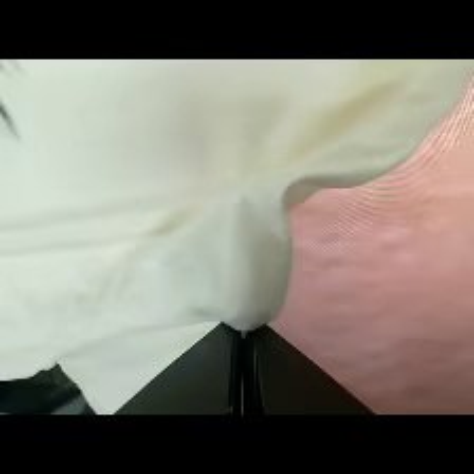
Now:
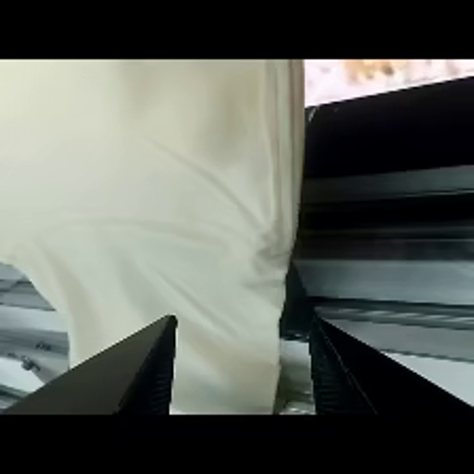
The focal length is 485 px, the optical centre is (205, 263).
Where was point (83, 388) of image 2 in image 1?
on the gripper
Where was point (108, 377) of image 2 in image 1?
on the gripper
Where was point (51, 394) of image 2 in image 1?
on the gripper
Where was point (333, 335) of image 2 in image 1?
on the gripper
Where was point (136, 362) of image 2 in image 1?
on the gripper
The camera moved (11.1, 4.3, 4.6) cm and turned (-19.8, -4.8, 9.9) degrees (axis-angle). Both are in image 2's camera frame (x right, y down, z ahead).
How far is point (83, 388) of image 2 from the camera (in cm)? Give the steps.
In image 1: it moves with the camera, so can't triangulate
Depth ≈ 11.5 cm
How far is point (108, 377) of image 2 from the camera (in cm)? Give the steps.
In image 1: it moves with the camera, so can't triangulate
Depth ≈ 12.3 cm
